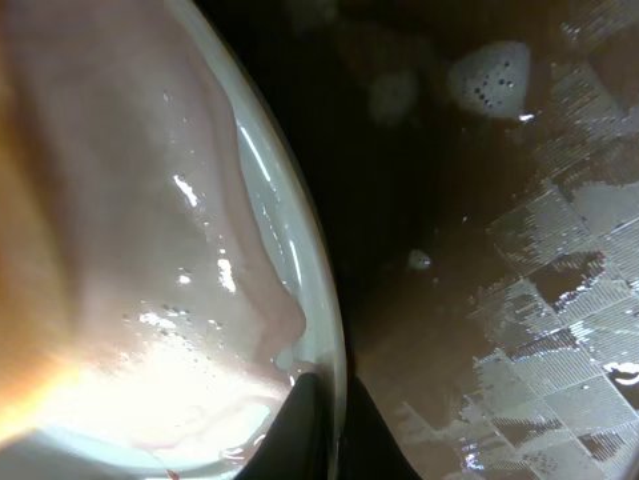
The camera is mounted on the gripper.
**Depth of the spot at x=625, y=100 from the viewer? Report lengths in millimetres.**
Approximately 60 millimetres

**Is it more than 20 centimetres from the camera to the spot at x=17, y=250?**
Nope

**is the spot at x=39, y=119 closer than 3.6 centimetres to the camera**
Nope

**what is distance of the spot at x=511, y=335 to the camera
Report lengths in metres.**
Approximately 0.081 metres

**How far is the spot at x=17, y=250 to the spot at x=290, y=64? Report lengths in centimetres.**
Approximately 7.7 centimetres

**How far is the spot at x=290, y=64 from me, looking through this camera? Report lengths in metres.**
Approximately 0.072 metres

